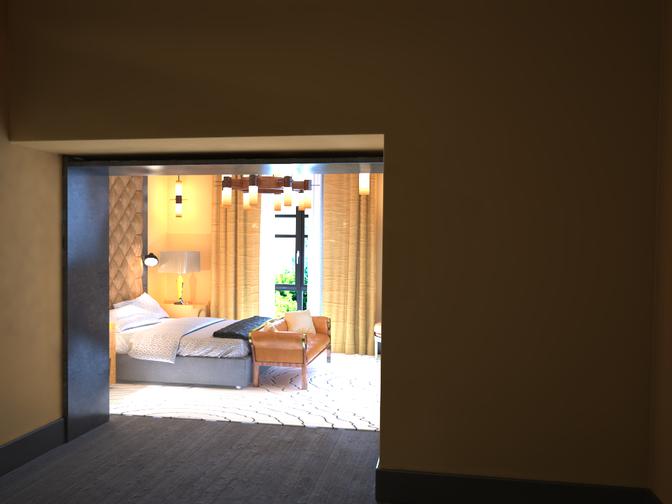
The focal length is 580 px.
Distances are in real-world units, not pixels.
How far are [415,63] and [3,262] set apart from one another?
9.59 feet

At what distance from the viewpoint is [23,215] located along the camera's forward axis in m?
4.00

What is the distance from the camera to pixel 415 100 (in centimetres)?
341

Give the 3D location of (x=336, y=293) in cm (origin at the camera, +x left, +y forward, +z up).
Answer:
(-1, 826, -42)

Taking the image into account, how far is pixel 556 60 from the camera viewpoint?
3274 mm

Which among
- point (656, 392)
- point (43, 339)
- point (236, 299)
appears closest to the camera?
point (656, 392)

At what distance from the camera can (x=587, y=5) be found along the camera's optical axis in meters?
3.24

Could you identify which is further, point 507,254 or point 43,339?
point 43,339

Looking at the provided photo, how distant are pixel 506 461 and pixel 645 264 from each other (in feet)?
4.49

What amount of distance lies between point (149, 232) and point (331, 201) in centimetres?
263

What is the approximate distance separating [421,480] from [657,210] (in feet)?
6.67

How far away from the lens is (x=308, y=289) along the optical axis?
8373 mm

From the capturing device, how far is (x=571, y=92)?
10.7 feet

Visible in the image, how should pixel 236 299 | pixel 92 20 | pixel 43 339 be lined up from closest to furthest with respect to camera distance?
1. pixel 92 20
2. pixel 43 339
3. pixel 236 299

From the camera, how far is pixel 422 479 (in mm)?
3449

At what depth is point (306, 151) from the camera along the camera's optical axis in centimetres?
413

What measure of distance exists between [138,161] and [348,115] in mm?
1744

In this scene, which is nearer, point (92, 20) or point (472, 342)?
point (472, 342)

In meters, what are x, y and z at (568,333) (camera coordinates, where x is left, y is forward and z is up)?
(-1.32, 3.31, -0.39)

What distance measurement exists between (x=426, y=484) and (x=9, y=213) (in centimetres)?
319

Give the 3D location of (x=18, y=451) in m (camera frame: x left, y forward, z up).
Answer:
(2.16, 3.96, -1.27)

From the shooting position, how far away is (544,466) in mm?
3349

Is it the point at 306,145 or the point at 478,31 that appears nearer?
the point at 478,31
